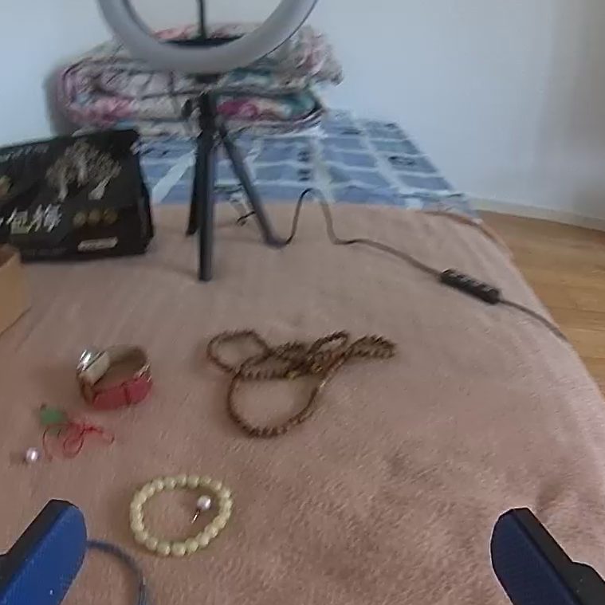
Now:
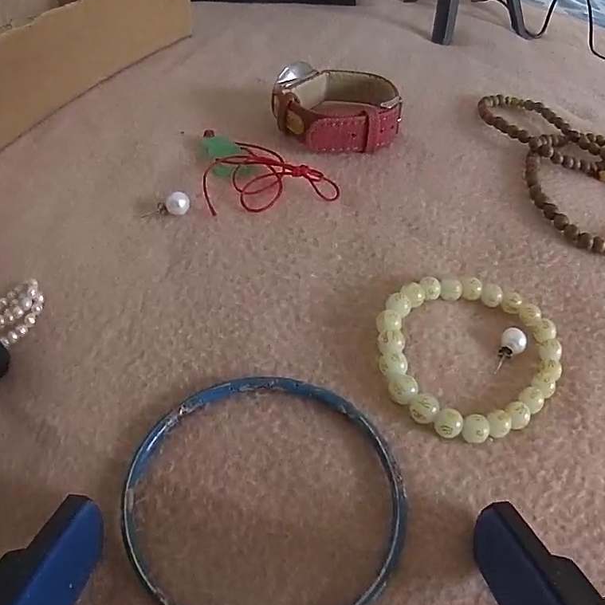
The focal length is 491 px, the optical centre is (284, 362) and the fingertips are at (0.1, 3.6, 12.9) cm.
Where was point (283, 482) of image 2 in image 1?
[92, 584]
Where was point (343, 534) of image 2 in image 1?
[120, 602]
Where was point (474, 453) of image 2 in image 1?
[180, 560]
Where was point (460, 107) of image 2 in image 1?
[196, 351]
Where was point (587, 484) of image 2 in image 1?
[244, 565]
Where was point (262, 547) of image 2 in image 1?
out of view
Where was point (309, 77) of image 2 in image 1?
[96, 358]
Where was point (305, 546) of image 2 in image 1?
out of view
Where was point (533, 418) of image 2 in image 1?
[212, 539]
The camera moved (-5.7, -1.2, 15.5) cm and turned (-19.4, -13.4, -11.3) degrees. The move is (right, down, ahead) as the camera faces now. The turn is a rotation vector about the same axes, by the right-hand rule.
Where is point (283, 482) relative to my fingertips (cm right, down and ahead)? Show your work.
Same point in image 1: (92, 584)
Lens distortion: too large to triangulate
Estimated depth ≈ 11.8 cm
Right of the camera = (x - centre x) × depth / focal length = (283 - 284) × 11.8 / 491 = 0.0 cm
Down from the camera = (y - centre y) × depth / focal length = (482 - 362) × 11.8 / 491 = 2.9 cm
Offset = (right, down, depth) - fingertips = (0.0, 2.9, 11.8) - (0.1, 3.6, 12.9) = (-0.1, -0.7, -1.1) cm
If I closed now, would that point be between the fingertips? yes
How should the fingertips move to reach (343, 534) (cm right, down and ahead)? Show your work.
Same point in image 1: (120, 602)
Lens distortion: too large to triangulate
Estimated depth ≈ 11.1 cm
Right of the camera ≈ 1.4 cm
Down from the camera ≈ 4.1 cm
Offset = (right, down, depth) - fingertips = (1.4, 4.1, 11.1) - (0.1, 3.6, 12.9) = (1.3, 0.5, -1.8) cm
If I closed now, would that point be between the fingertips? yes
